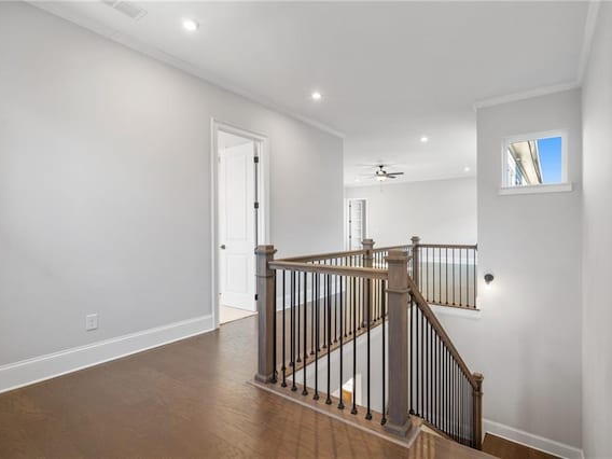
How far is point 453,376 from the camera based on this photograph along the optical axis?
335 centimetres

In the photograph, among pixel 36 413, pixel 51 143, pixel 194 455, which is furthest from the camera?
pixel 51 143

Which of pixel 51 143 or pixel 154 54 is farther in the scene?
pixel 154 54

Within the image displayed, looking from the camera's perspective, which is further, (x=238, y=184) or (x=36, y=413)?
(x=238, y=184)

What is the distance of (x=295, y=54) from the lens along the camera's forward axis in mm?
3251

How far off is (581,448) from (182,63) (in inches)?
260

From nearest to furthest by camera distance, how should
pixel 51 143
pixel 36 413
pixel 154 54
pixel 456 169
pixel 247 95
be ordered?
1. pixel 36 413
2. pixel 51 143
3. pixel 154 54
4. pixel 247 95
5. pixel 456 169

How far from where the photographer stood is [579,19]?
264 centimetres

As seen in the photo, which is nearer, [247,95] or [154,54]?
[154,54]

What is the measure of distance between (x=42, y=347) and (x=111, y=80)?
2291mm

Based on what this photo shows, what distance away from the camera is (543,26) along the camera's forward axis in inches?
108

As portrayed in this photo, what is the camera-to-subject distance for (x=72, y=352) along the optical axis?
272 centimetres

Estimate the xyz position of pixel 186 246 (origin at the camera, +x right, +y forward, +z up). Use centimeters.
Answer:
(-127, 349, -18)

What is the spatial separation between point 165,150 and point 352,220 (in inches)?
406

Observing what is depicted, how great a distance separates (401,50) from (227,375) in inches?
133

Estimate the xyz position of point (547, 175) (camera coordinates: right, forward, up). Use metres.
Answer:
(3.23, 4.13, 0.73)

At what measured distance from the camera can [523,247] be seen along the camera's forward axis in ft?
13.8

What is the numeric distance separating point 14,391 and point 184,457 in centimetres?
161

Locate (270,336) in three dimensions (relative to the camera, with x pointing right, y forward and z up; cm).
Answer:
(-27, 250, -83)

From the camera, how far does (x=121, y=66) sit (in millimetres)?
2995

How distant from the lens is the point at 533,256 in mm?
4135

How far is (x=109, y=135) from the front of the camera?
9.55 feet

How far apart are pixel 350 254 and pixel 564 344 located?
10.1 feet
